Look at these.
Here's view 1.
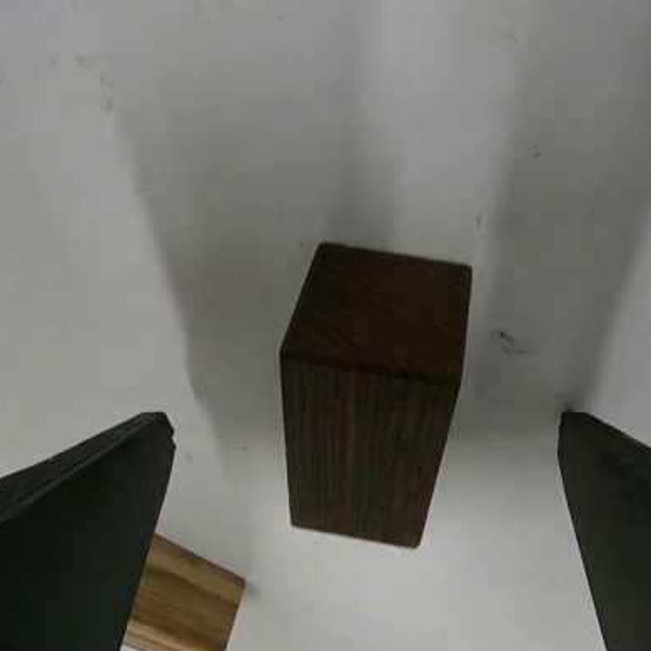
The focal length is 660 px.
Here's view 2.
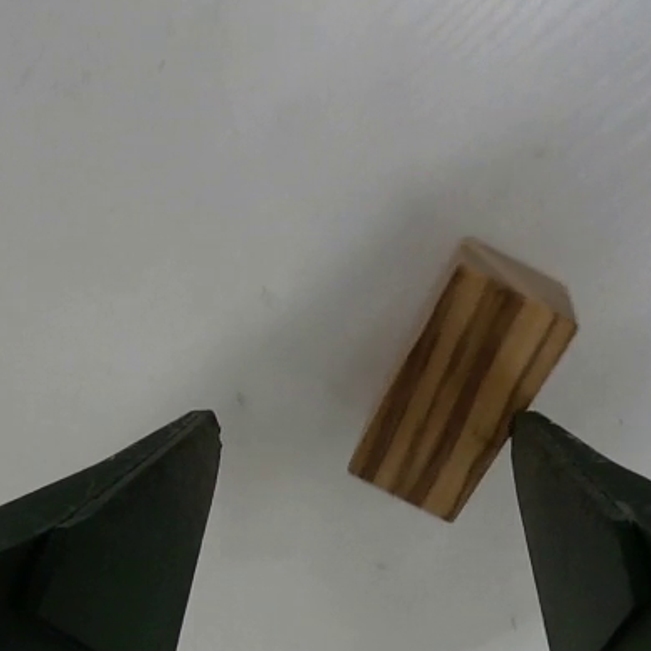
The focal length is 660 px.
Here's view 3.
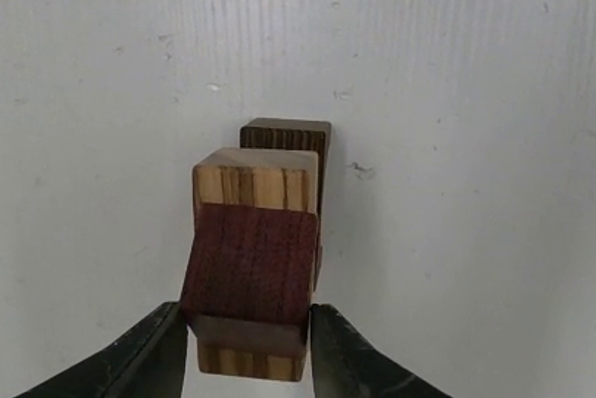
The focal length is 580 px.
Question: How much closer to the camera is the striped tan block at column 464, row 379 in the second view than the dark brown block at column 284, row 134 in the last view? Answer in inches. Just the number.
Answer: 1.9

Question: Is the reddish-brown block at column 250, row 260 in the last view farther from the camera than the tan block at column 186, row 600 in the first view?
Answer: no

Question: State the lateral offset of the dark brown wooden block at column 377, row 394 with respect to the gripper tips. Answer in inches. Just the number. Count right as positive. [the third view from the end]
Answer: +0.2

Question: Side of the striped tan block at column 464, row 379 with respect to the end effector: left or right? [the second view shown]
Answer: right

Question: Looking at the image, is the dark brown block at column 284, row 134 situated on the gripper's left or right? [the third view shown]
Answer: right

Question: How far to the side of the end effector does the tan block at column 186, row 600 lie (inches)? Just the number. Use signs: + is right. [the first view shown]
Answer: -2.5

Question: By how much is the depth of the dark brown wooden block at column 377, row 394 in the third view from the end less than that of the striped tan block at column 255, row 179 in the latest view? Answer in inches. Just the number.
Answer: 1.4

